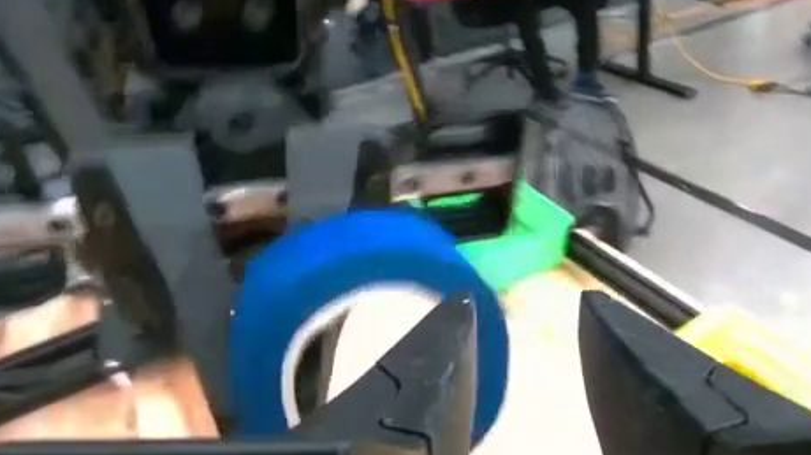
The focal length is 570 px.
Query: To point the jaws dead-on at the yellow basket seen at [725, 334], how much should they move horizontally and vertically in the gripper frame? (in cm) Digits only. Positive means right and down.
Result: (16.6, 16.9)
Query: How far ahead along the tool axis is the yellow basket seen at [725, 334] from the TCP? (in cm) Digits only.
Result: 25.7
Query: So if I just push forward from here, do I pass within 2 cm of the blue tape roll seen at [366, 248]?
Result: no
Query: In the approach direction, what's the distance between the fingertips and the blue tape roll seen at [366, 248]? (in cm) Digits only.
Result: 0.9
